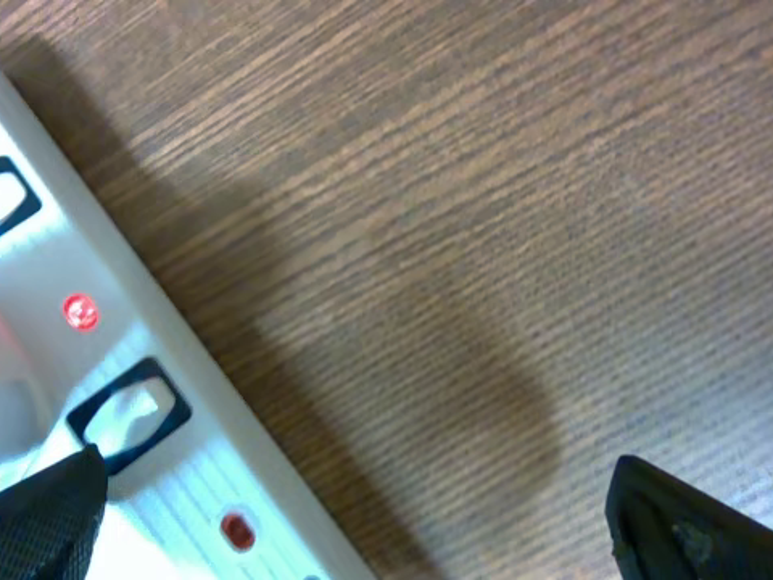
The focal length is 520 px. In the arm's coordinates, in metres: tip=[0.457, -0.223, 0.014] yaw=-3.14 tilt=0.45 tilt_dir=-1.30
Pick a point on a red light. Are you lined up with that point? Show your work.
Red light: pixel (78, 306)
Spot straight below the gripper: (369, 444)
Offset right in the image ~ -0.057 m
Offset up in the image ~ 0.030 m
Image right, in the arm's axes = (cos(yaw), sin(yaw)) = (cos(-3.14), sin(-3.14)) = (-1.000, -0.002)
Image up, in the arm's axes = (-sin(yaw), cos(yaw)) = (0.002, -1.000)
Move = offset right * image right + offset up * image up = -0.057 * (-1.000, -0.002) + 0.030 * (0.002, -1.000) = (0.057, -0.030) m
Target = tip + move = (0.457, -0.223) + (0.057, -0.030) = (0.514, -0.253) m
Length of the move = sqrt(0.057**2 + (-0.030)**2) = 0.064 m
Lined up (within 0.02 m)? 0.064 >= 0.02, so no
